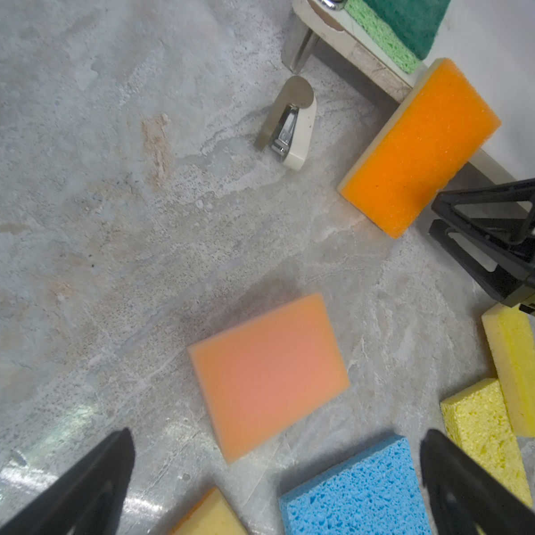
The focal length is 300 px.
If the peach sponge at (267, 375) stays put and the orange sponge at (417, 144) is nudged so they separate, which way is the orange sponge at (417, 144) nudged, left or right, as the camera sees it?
right
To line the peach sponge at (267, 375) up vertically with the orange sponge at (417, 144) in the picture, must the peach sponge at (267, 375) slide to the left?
no
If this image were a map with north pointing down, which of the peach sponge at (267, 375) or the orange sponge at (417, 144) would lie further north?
the peach sponge
